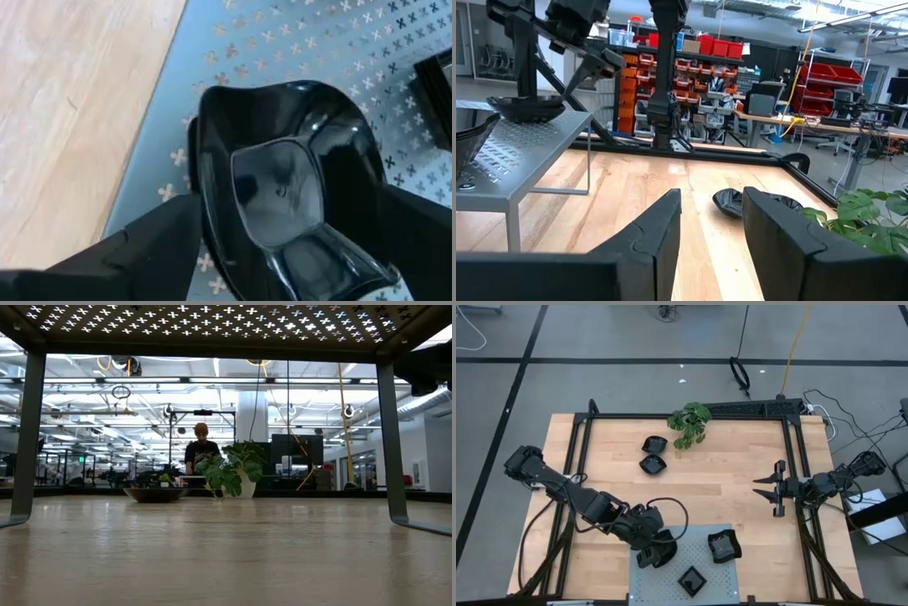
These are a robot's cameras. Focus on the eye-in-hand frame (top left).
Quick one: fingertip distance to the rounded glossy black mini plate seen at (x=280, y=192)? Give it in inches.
Around 0.7 inches
